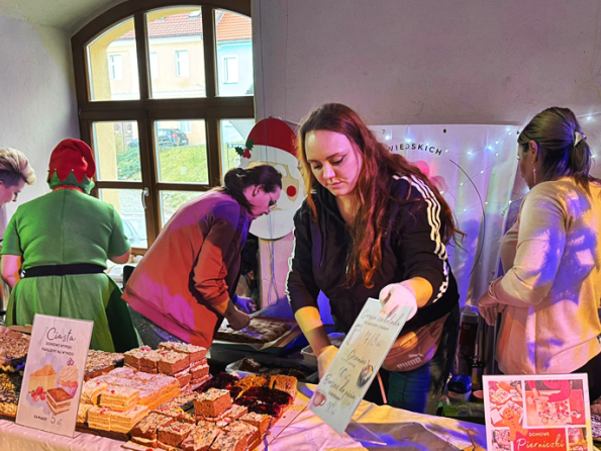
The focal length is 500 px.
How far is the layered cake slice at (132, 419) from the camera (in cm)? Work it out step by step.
Opposite edges: (110, 421), (149, 410)
Actual size ≈ 13.1 cm
Apparent size = √((149 - 110)² + (421 - 410)²) = 41 px
Distance from the camera = focal length × actual size / apparent size = 500 × 13.1 / 41 = 159.8 cm
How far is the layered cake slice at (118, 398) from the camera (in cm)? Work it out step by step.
Opposite edges: (99, 395), (138, 401)
Actual size ≈ 13.1 cm
Apparent size = √((138 - 99)² + (401 - 395)²) = 39 px
Distance from the camera = focal length × actual size / apparent size = 500 × 13.1 / 39 = 167.9 cm
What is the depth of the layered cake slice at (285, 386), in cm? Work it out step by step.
Opposite edges: (269, 382), (297, 388)
Actual size ≈ 10.6 cm
Apparent size = √((297 - 269)² + (388 - 382)²) = 29 px
Distance from the camera = focal length × actual size / apparent size = 500 × 10.6 / 29 = 182.8 cm
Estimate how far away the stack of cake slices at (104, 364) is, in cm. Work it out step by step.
Opposite edges: (85, 365), (123, 364)
Actual size ≈ 15.6 cm
Apparent size = √((123 - 85)² + (365 - 364)²) = 38 px
Distance from the camera = focal length × actual size / apparent size = 500 × 15.6 / 38 = 205.3 cm
